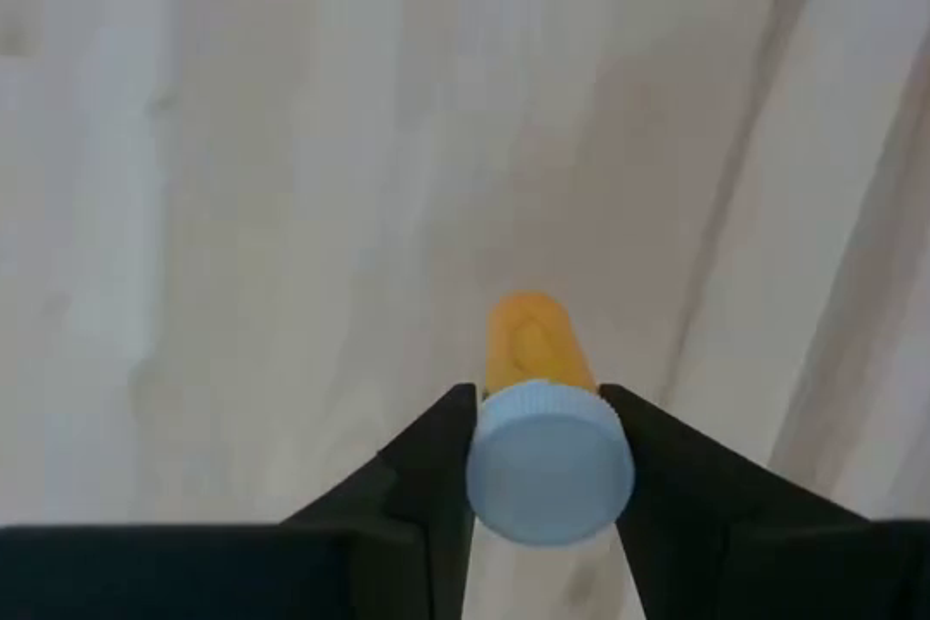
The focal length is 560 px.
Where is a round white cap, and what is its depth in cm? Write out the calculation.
Pixel: (548, 464)
Opposite edges: (469, 463), (632, 463)
Size in the image = 632 - 469 = 163 px
Real size ~ 2.4 cm
Depth = focal length * real size / size in the image = 560 * 2.4 / 163 = 8.2 cm
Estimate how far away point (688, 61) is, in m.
0.172
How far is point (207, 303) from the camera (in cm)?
20.0
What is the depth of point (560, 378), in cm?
9.3
